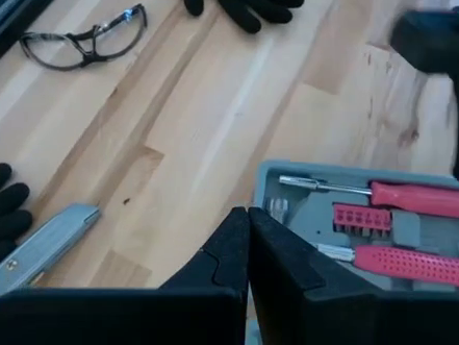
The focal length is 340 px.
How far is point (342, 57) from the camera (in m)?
0.374
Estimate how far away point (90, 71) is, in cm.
37.6
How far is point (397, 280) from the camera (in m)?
0.265
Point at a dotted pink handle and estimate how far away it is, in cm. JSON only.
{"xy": [388, 261], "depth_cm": 26.0}
